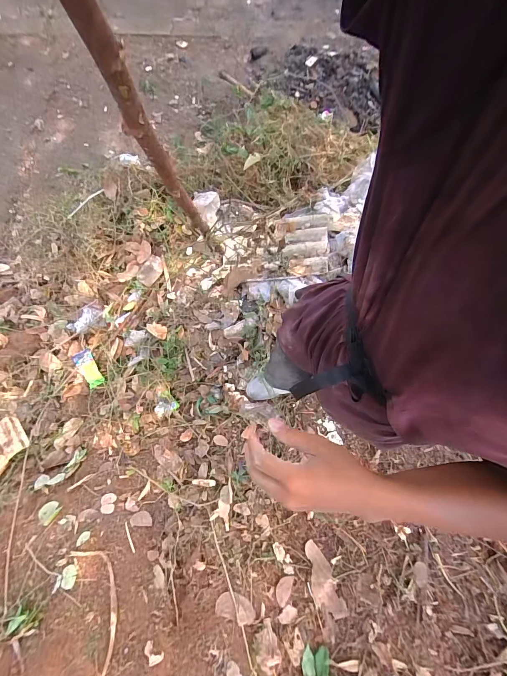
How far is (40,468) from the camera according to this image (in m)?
1.212

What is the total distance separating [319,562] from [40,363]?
1322 mm

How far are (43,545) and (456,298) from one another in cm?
133.4

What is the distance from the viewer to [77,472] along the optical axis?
44.42 inches

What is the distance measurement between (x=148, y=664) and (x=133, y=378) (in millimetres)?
859

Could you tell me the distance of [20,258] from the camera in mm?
1545

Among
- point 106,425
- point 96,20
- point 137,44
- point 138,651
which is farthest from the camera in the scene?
point 137,44

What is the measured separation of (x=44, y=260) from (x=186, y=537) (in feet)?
4.716

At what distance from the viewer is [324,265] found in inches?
49.35

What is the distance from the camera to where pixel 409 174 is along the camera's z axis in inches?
9.99

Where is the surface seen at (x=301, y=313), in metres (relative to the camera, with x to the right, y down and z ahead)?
(0.100, -0.051, 0.656)

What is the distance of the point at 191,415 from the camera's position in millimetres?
1275

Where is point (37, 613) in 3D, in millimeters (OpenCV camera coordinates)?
(-621, 794, 906)

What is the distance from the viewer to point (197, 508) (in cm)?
105.1

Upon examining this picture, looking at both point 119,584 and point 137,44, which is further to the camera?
point 137,44

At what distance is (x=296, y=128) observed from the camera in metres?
1.345

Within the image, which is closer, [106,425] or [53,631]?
[53,631]

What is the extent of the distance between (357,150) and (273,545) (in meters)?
1.616

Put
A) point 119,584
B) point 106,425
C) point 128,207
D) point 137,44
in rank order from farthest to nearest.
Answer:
point 137,44 → point 128,207 → point 106,425 → point 119,584

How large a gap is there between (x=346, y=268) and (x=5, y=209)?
1.883 metres

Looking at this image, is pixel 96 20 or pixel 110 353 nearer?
pixel 96 20

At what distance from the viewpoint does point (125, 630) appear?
88.4 cm

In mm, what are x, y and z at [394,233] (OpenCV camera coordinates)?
(135, -100, 300)
